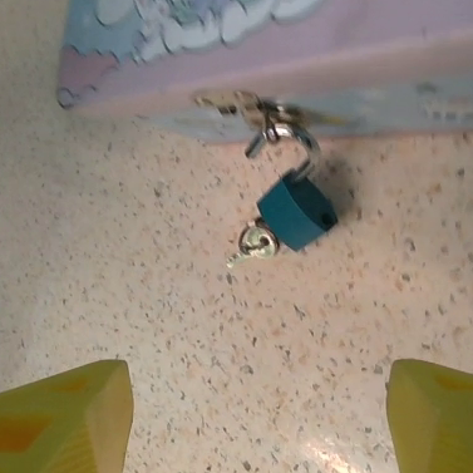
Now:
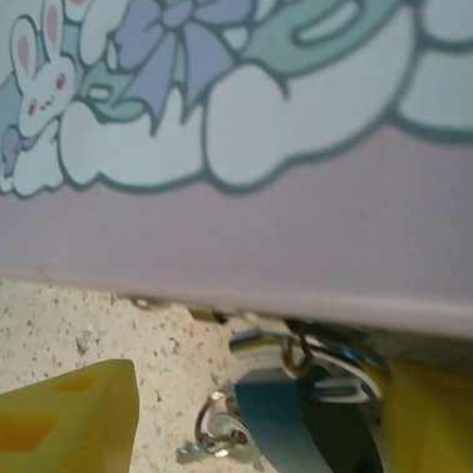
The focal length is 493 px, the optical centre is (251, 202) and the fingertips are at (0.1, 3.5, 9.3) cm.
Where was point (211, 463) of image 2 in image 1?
[251, 262]
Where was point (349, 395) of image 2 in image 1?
[304, 168]
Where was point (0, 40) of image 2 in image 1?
out of view
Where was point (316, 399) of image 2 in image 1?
[293, 181]
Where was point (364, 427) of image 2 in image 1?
[320, 194]
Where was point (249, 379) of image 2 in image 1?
[263, 197]
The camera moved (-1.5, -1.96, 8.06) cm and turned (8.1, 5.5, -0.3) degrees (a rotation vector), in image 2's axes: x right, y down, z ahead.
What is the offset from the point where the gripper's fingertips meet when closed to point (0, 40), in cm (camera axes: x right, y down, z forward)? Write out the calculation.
Same point in image 1: out of view, so can't triangulate
Depth ≈ 7.9 cm
Right of the camera = (x - centre x) × depth / focal length = (0 - 251) × 7.9 / 493 = -4.0 cm
Down from the camera = (y - centre y) × depth / focal length = (40 - 202) × 7.9 / 493 = -2.6 cm
From the fingertips = (right, down, depth) - fingertips = (-4.0, -2.6, 7.9) - (0.1, 3.5, 9.3) = (-4.1, -6.1, -1.4) cm
Between the fingers? no
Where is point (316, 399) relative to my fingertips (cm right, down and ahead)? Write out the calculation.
Same point in image 1: (293, 181)
Lens distortion: small
Corrected for the turn = (293, 181) rotated by (-8.1, -5.5, 0.3) degrees = (245, 251)
Shift in y = 251 - 399 = -148 px
Pixels from centre = 251 - 202 = 49 px
Depth = (focal length × move down - pixels from centre × move ahead) / shift = (493 × (-1.96) - 49 × 8.06) / (-148) = (-966.28 - 394.94) / (-148) = -1361.22 / (-148) = 9.2 cm
Right of the camera = (x - centre x) × depth / focal length = (316 - 251) × 9.2 / 493 = 1.2 cm
Down from the camera = (y - centre y) × depth / focal length = (399 - 202) × 9.2 / 493 = 3.7 cm
From the fingertips = (right, down, depth) - fingertips = (1.2, 3.7, 9.2) - (0.1, 3.5, 9.3) = (1.1, 0.2, -0.1) cm
Between the fingers? yes
